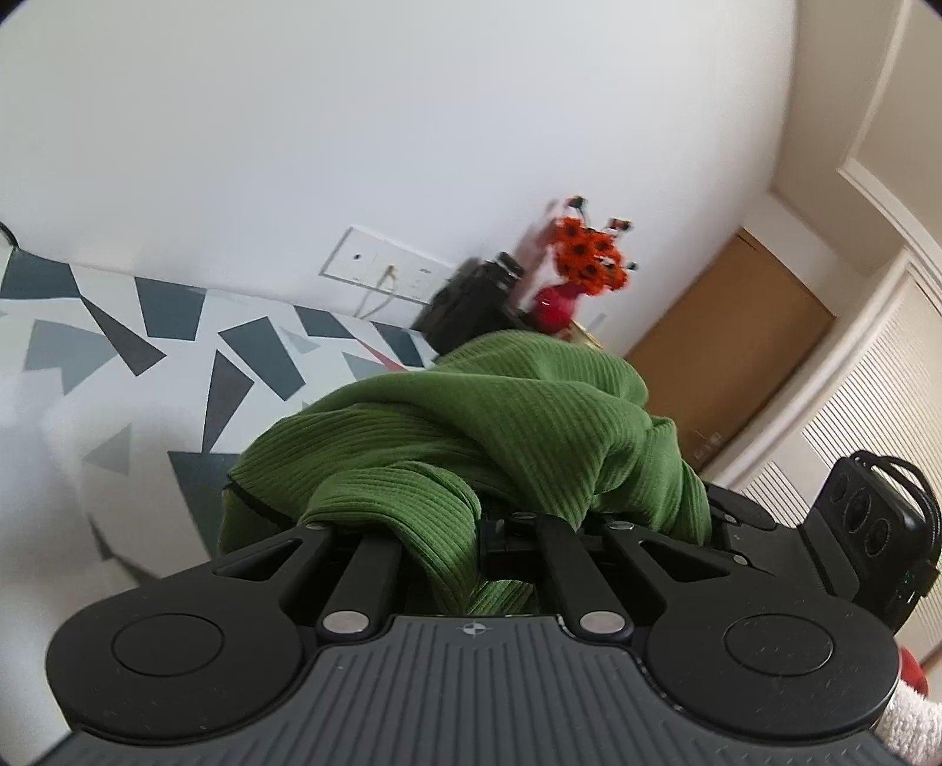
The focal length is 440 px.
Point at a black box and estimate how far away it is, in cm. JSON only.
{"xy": [471, 300], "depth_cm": 83.6}
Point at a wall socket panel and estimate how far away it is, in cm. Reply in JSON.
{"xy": [383, 270], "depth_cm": 71.1}
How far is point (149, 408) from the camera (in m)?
0.311
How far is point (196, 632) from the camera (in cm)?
5.1
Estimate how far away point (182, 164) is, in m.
0.356
